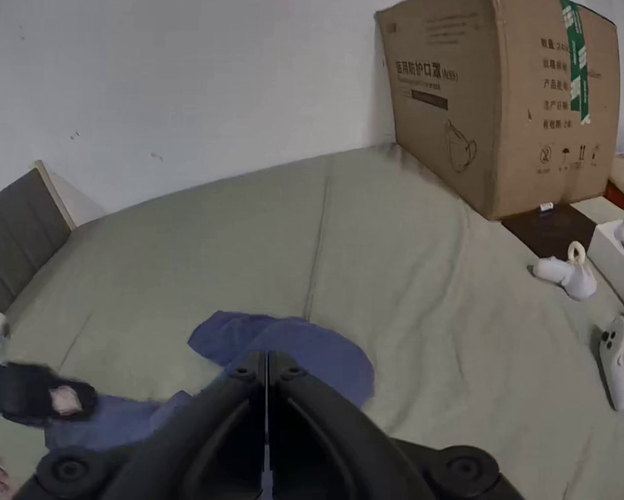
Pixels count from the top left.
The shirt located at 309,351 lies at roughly 13 inches from the camera.
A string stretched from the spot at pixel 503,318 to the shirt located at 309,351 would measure 12 inches.
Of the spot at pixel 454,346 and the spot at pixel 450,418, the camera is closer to the spot at pixel 450,418.
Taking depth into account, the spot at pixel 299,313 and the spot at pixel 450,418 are 11 inches apart.
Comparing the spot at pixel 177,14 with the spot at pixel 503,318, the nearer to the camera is the spot at pixel 503,318.
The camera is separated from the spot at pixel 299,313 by 17 inches.
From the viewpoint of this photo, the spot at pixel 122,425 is 11 inches away.
